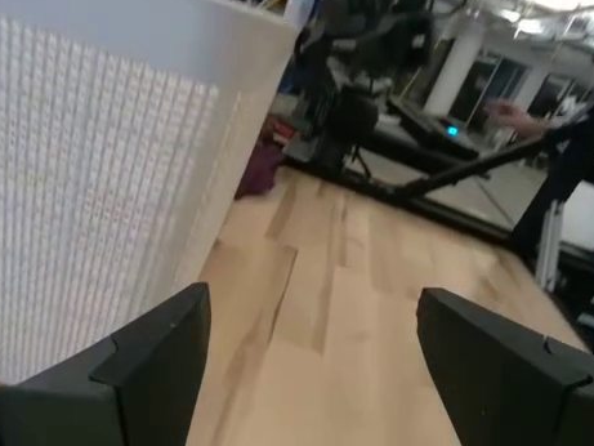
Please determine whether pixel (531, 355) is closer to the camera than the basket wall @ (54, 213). Yep
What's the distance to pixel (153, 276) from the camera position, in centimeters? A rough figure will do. 20 cm
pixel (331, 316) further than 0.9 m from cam Nope
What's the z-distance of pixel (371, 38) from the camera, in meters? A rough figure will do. 0.51 m
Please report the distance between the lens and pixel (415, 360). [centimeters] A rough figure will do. 38 cm
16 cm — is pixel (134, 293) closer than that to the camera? Nope
